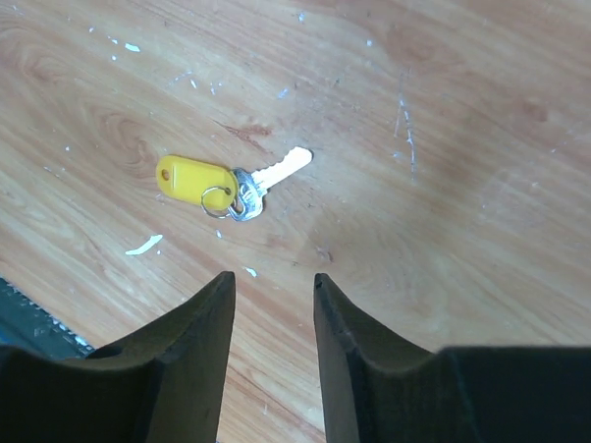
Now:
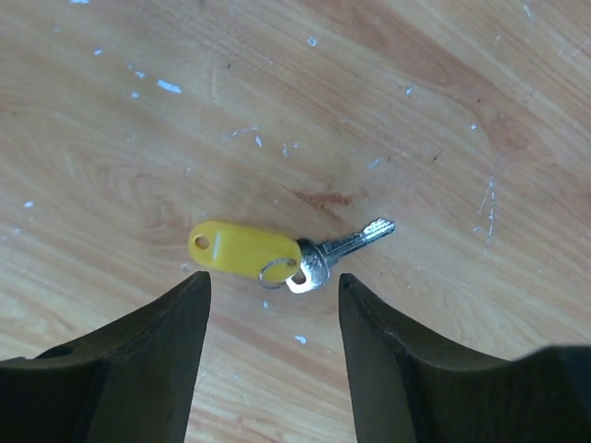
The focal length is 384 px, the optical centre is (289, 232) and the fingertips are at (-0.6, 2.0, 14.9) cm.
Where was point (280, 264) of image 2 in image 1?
[219, 192]
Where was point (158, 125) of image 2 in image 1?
[129, 79]
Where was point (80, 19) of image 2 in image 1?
[79, 7]
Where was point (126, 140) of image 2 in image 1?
[113, 94]
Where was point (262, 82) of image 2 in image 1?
[188, 32]
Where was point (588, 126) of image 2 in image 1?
[501, 21]
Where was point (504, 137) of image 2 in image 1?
[404, 48]
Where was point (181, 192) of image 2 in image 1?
[149, 132]
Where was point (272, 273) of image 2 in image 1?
[214, 200]
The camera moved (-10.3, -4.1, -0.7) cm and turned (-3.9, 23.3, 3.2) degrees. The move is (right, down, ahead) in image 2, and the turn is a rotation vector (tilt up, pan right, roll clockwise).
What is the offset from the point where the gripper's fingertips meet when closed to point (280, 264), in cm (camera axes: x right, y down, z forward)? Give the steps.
In image 1: (219, 192)
Lens distortion: small
Without the rotation = (219, 192) rotated by (3.9, -23.3, -3.2) degrees = (28, 165)
Shift in x = 28 − 280 = -252 px
Pixels from centre = 28 − 289 = -261 px
Depth = (focal length × move right − pixels from centre × move ahead) ÷ shift = (384 × (-10.3) − (-261) × (-0.7)) ÷ (-252) = (-3955.2 − 182.7) ÷ (-252) = -4137.9 ÷ (-252) = 16.4 cm
Right of the camera = (x − centre x) × depth ÷ focal length = (280 − 289) × 16.4 ÷ 384 = -0.4 cm
Down from the camera = (y − centre y) × depth ÷ focal length = (264 − 232) × 16.4 ÷ 384 = 1.4 cm
Offset = (right, down, depth) − fingertips = (-0.4, 1.4, 16.4) − (-0.6, 2.0, 14.9) = (0.2, -0.6, 1.5) cm
Is that point where the fingertips would close? maybe
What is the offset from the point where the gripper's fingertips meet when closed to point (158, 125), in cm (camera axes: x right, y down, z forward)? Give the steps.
In image 1: (129, 79)
Lens distortion: small
Without the rotation = (129, 79) rotated by (3.9, -23.3, -3.2) degrees = (-134, 7)
Shift in x = -134 − 158 = -292 px
Pixels from centre = -134 − 289 = -423 px
Depth = (focal length × move right − pixels from centre × move ahead) ÷ shift = (384 × (-10.3) − (-423) × (-0.7)) ÷ (-292) = (-3955.2 − 296.1) ÷ (-292) = -4251.3 ÷ (-292) = 14.6 cm
Right of the camera = (x − centre x) × depth ÷ focal length = (158 − 289) × 14.6 ÷ 384 = -5.0 cm
Down from the camera = (y − centre y) × depth ÷ focal length = (125 − 232) × 14.6 ÷ 384 = -4.1 cm
Offset = (right, down, depth) − fingertips = (-5.0, -4.1, 14.6) − (-0.6, 2.0, 14.9) = (-4.4, -6.1, -0.3) cm
Is that point where the fingertips would close? no
